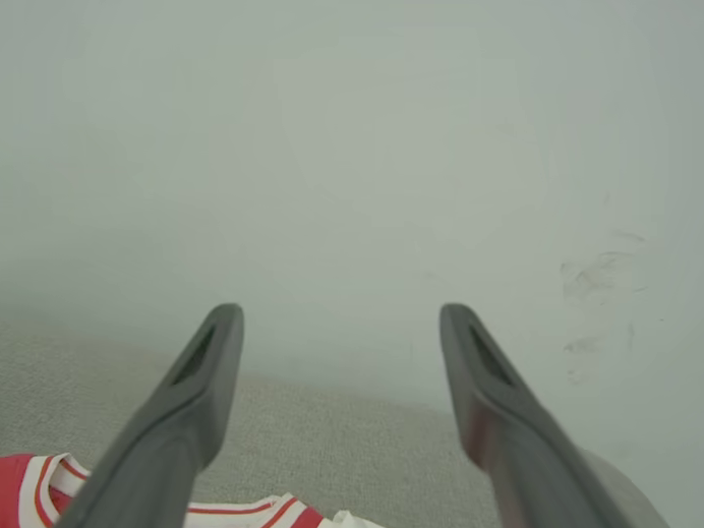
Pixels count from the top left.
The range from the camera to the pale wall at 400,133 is 54.5cm.
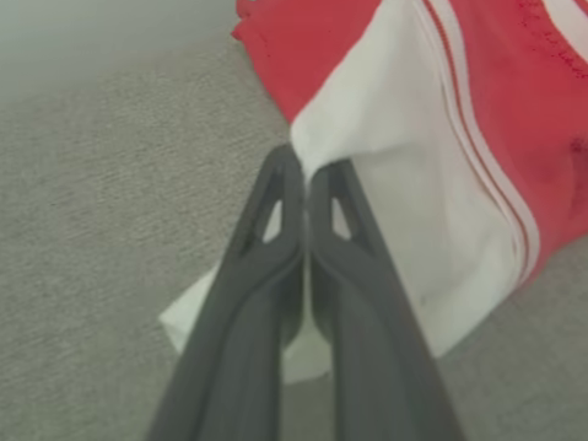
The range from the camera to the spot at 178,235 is 22.1cm.
